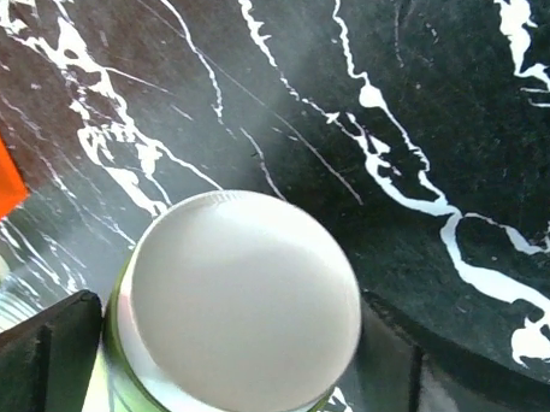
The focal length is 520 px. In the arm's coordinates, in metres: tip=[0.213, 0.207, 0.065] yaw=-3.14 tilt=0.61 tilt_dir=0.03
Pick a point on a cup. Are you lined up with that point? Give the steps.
Cup: pixel (232, 319)
Going straight down, the gripper lands at: (222, 302)
Error right in the picture ≈ 0.013 m
Error up in the picture ≈ 0.021 m, after correcting for the viewing angle (in raw pixels, the point is below the landing spot)
Picture right, in the arm's axes = (cos(yaw), sin(yaw)) = (cos(-3.14), sin(-3.14)) = (-1.000, -0.002)
Picture up, in the arm's axes = (-sin(yaw), cos(yaw)) = (0.002, -1.000)
Move = error right × picture right + error up × picture up = 0.013 × (-1.000, -0.002) + 0.021 × (0.002, -1.000) = (-0.013, -0.021) m
Target = tip + move = (0.213, 0.207) + (-0.013, -0.021) = (0.200, 0.186) m
Distance to move = √((-0.013)² + (-0.021)²) = 0.025 m
Lined up (within 0.02 m)? 0.025 ≥ 0.02, so no
